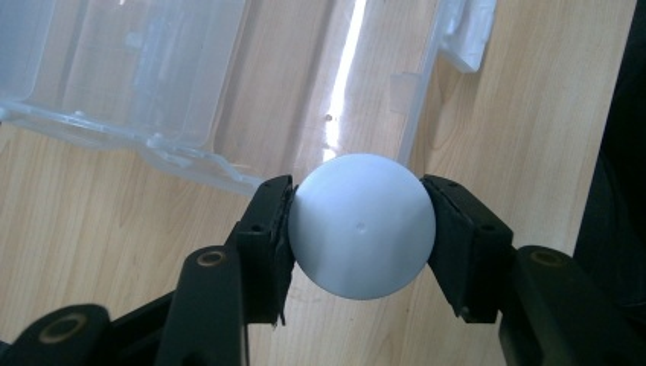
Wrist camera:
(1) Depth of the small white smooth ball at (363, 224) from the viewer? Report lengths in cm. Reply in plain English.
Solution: From the lens, the small white smooth ball at (363, 224) is about 7.9 centimetres away.
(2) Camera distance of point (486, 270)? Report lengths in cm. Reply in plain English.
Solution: Point (486, 270) is at a depth of 7.1 centimetres.
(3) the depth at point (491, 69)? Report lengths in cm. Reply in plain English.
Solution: Seen from the camera, point (491, 69) lies at a depth of 28.7 centimetres.
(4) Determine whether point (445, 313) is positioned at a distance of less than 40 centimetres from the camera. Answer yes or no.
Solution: Yes
